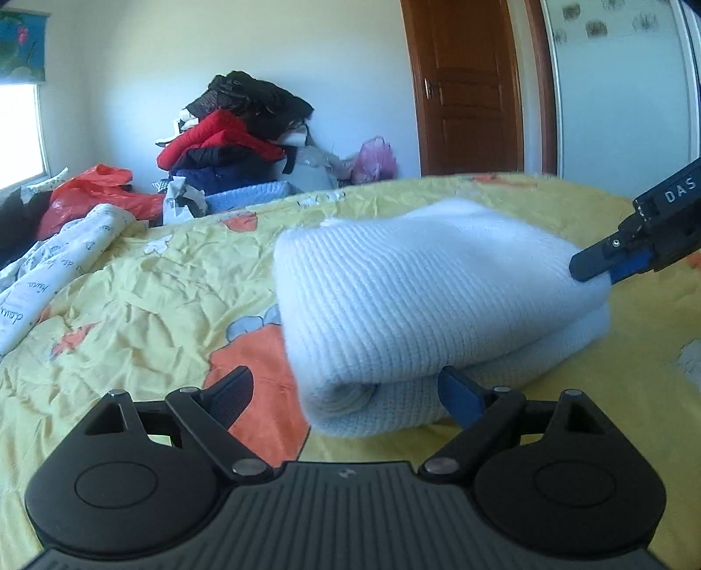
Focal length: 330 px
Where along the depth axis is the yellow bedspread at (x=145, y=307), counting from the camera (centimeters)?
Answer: 30.9 cm
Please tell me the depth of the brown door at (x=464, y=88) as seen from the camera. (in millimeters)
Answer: 1923 mm
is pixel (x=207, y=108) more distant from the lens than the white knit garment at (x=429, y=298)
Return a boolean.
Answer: true
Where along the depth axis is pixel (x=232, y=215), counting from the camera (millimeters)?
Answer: 648 mm
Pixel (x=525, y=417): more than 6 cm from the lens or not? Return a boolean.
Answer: true
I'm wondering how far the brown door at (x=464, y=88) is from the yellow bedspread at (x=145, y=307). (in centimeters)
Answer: 243.9 cm
